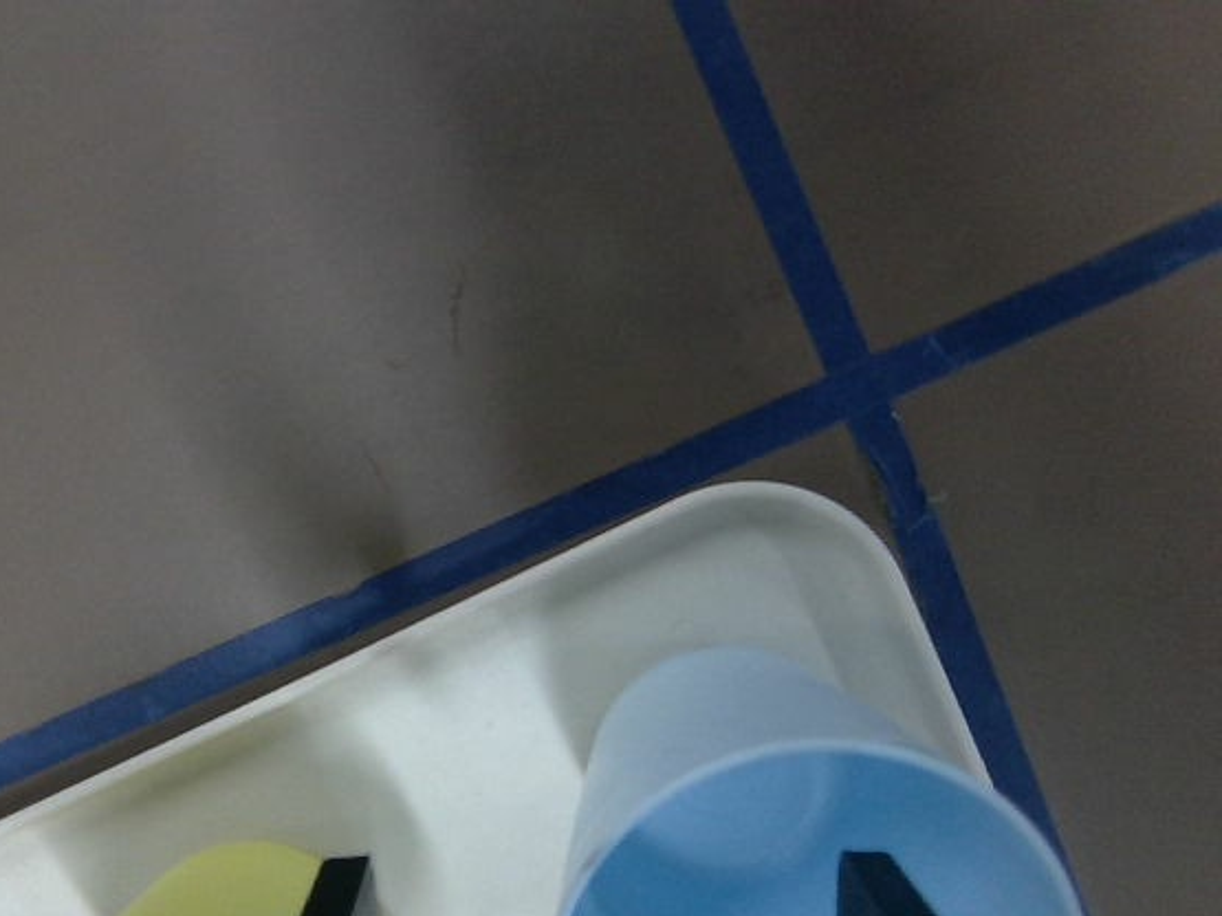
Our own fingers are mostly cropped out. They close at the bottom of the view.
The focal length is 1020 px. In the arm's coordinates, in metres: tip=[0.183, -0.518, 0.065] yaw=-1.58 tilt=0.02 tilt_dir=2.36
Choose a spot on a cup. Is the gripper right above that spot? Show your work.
Cup: at (725, 897)
Spot straight below the gripper: (586, 755)
Gap right in the picture ~ 0.029 m
Gap up in the picture ~ -0.031 m
Picture right, in the arm's axes = (cos(yaw), sin(yaw)) = (cos(-1.58), sin(-1.58)) = (-0.009, -1.000)
Picture up, in the arm's axes = (-sin(yaw), cos(yaw)) = (1.000, -0.009)
Move = gap right * picture right + gap up * picture up = 0.029 * (-0.009, -1.000) + (-0.031) * (1.000, -0.009) = (-0.031, -0.029) m
New position = tip + move = (0.183, -0.518) + (-0.031, -0.029) = (0.152, -0.547) m
Distance to move = sqrt((-0.031)**2 + (-0.029)**2) = 0.042 m
Lined up (within 0.02 m)? 0.042 >= 0.02, so no
